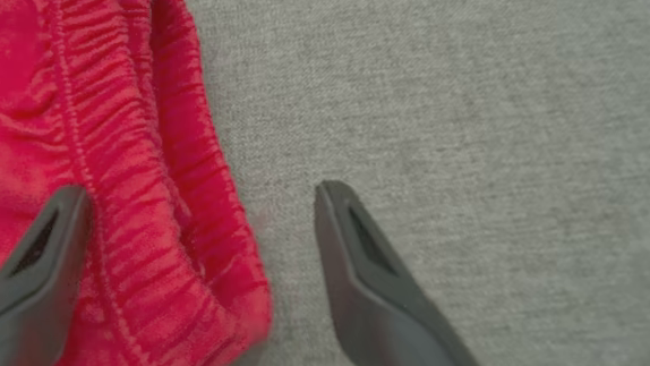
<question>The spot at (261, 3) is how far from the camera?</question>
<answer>From the lens, the spot at (261, 3) is about 16.0 centimeters away.</answer>
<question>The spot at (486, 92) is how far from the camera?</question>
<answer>From the lens, the spot at (486, 92) is about 13.8 centimeters away.</answer>
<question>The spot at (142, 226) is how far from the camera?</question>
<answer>From the lens, the spot at (142, 226) is about 10.0 centimeters away.</answer>
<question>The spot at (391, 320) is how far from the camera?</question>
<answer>From the lens, the spot at (391, 320) is about 8.1 centimeters away.</answer>
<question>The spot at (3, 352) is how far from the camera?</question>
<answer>From the lens, the spot at (3, 352) is about 6.5 centimeters away.</answer>
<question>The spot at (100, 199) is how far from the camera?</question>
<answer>From the lens, the spot at (100, 199) is about 10.2 centimeters away.</answer>
